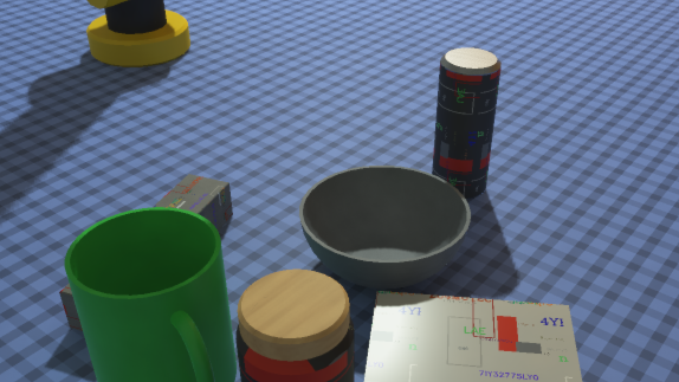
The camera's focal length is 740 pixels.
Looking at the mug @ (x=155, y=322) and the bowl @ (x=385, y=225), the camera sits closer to the mug.
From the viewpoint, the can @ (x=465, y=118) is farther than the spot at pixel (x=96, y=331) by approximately 20 centimetres.
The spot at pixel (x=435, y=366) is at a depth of 47 centimetres.
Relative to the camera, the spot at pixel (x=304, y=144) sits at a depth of 78 centimetres.
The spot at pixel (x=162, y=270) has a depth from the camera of 52 centimetres.
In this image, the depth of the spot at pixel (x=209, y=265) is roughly 44 centimetres.
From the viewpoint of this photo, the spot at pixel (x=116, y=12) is 94 centimetres away.
